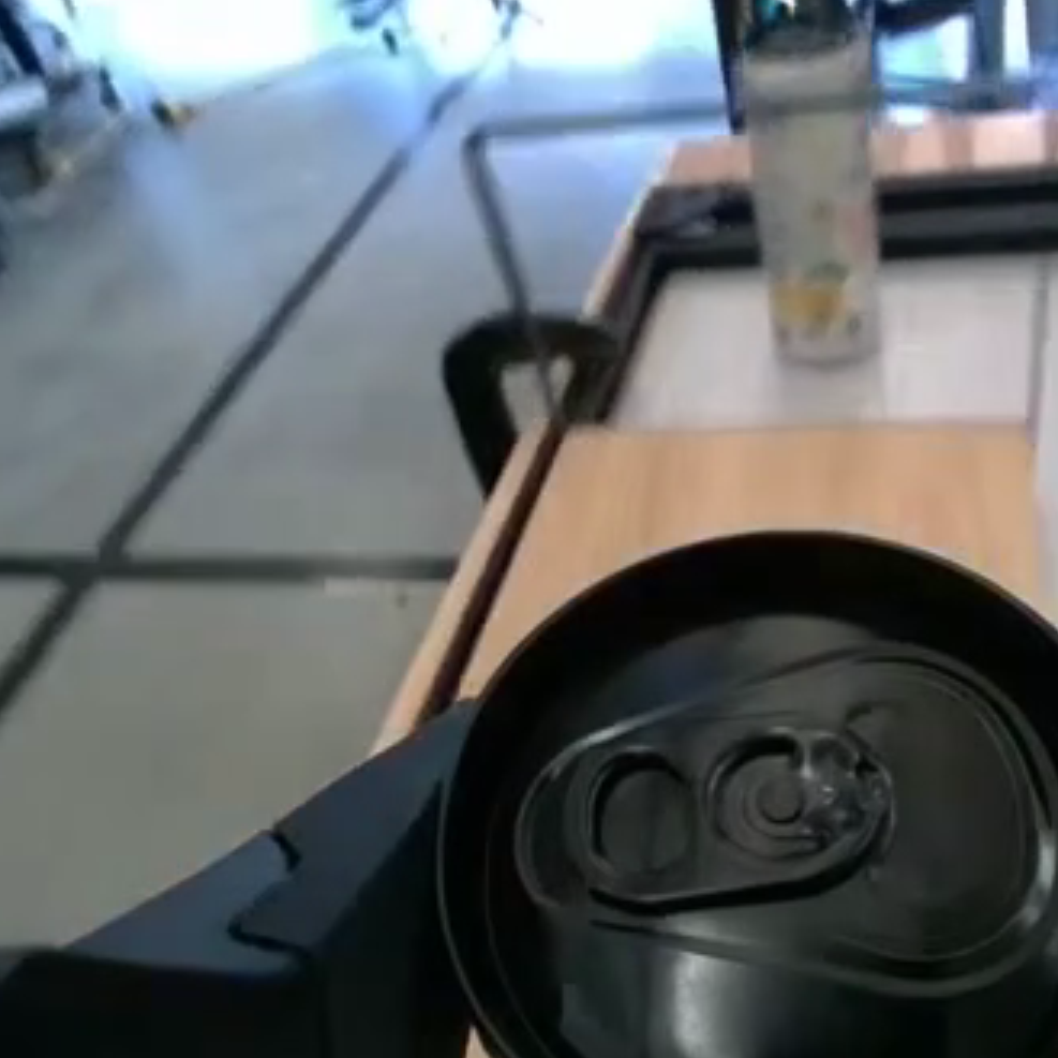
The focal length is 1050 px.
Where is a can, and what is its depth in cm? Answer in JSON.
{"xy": [805, 59], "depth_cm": 43.8}
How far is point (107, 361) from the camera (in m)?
2.043
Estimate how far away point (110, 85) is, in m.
3.187
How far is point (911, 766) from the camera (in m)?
0.085
